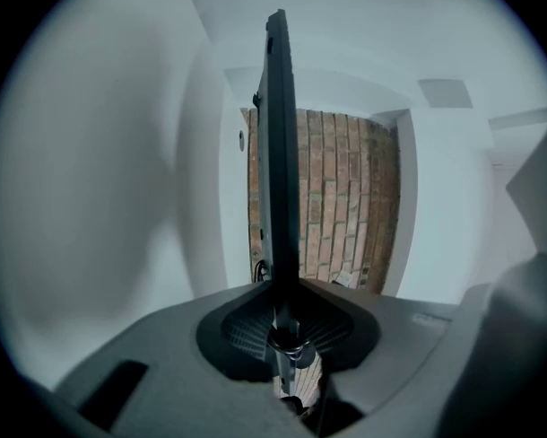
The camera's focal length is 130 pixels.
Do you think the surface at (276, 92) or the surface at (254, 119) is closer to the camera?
The surface at (276, 92).

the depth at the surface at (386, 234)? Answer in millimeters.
~589 millimetres.

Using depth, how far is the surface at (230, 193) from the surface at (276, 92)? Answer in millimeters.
~329 millimetres.

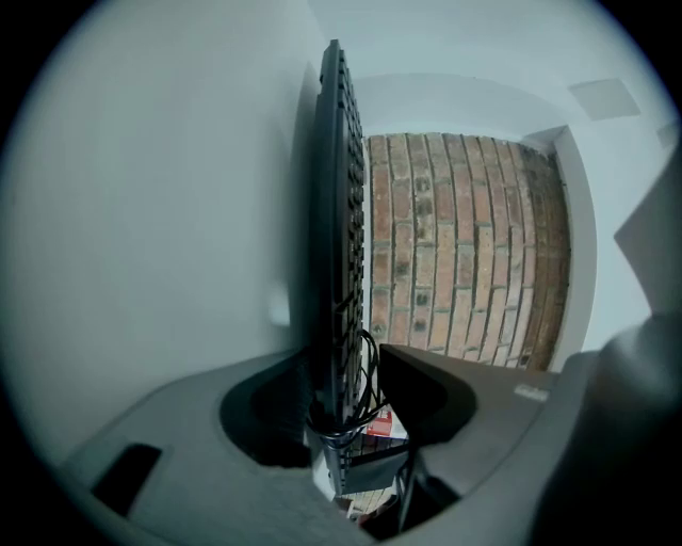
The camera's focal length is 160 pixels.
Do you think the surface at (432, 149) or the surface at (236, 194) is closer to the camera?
The surface at (236, 194).

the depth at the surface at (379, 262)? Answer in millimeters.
~477 millimetres.

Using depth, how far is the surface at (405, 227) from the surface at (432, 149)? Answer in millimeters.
~286 millimetres.

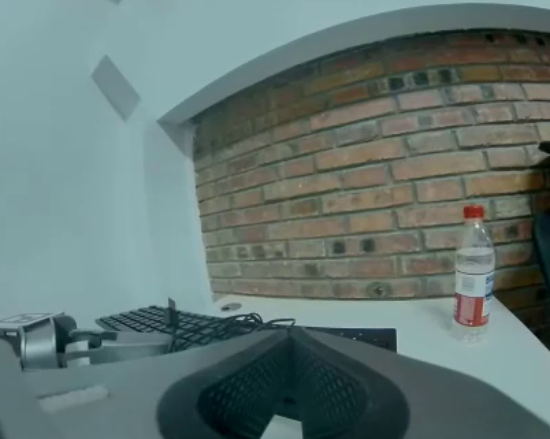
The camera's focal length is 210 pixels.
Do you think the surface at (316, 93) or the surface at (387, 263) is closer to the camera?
The surface at (387, 263).

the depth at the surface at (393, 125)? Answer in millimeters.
~483 millimetres.

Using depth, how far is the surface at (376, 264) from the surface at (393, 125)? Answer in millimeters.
~384 millimetres.

